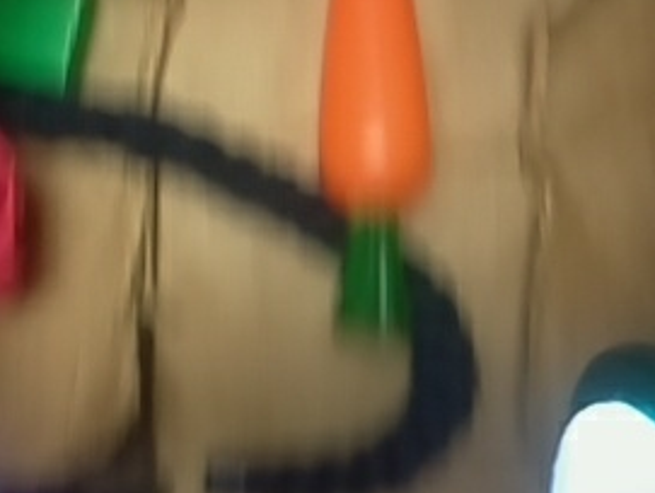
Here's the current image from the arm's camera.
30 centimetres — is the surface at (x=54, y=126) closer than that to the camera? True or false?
true

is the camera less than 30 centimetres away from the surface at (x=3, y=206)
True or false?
true

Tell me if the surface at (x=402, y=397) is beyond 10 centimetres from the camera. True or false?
true

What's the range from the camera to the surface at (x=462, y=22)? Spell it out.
twenty-two centimetres

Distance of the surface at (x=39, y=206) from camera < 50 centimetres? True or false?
true

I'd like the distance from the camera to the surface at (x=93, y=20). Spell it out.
twenty-one centimetres

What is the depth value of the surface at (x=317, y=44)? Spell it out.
twenty-two centimetres

